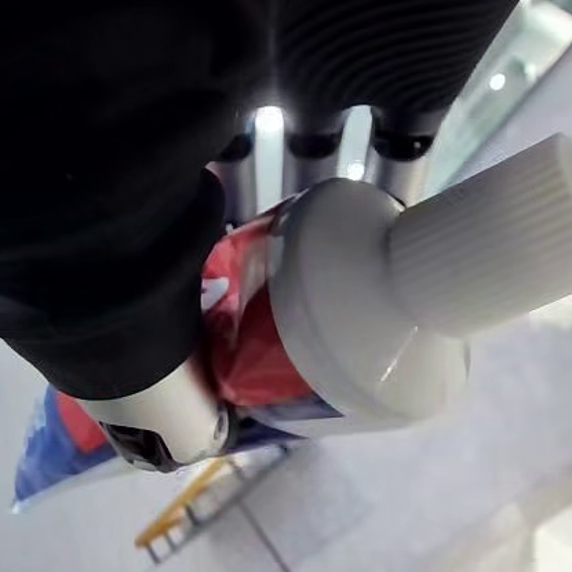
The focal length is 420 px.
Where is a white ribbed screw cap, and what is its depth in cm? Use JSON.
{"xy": [510, 244], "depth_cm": 7.5}
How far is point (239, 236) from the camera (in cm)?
11.3
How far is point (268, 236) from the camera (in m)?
0.10
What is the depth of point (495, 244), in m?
0.08
